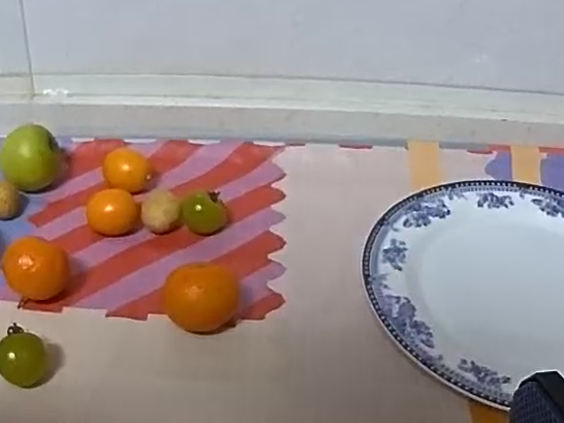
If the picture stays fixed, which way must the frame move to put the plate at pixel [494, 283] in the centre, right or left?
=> right
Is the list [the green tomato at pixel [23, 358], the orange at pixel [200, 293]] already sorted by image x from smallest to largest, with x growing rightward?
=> yes
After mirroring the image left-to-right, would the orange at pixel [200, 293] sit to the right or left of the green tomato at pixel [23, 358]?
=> left
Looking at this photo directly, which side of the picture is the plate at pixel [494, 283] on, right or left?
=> right
